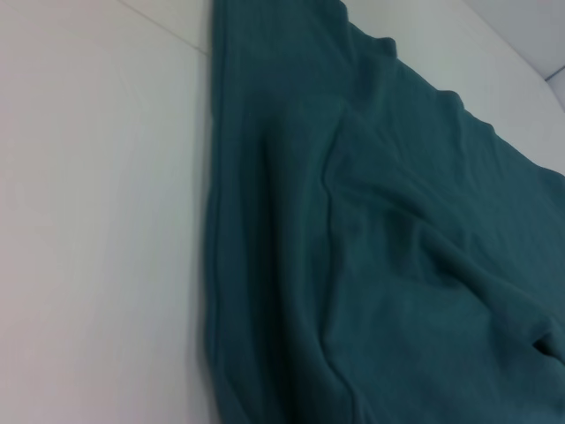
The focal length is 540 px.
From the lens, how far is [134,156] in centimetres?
22.9

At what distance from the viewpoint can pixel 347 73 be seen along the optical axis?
1.397 feet

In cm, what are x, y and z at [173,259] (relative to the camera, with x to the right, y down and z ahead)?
(-4.1, 1.7, 21.3)

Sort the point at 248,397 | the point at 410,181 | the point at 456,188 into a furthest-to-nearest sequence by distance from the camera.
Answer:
the point at 456,188 → the point at 410,181 → the point at 248,397

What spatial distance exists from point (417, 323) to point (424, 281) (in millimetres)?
39

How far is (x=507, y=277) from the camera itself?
42.2 centimetres

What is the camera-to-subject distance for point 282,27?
0.390 m

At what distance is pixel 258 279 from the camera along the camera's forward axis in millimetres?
235

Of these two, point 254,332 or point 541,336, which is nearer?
point 254,332

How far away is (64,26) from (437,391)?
0.251 meters

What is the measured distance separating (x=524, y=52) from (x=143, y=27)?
944 mm

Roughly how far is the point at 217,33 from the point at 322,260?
15.7 cm

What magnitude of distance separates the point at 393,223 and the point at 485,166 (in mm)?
235

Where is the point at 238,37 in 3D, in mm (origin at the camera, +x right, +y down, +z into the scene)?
(-24, -112, 340)

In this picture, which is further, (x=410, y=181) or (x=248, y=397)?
(x=410, y=181)

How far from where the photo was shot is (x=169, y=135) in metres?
0.251

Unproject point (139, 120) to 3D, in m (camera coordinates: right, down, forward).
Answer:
(-0.062, -0.043, 0.243)

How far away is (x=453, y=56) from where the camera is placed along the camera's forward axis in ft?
2.237

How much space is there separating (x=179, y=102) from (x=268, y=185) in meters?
0.061

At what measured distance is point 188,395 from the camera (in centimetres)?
18.7

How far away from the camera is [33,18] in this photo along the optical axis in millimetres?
232

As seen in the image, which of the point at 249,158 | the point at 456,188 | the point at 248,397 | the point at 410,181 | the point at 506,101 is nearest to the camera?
the point at 248,397
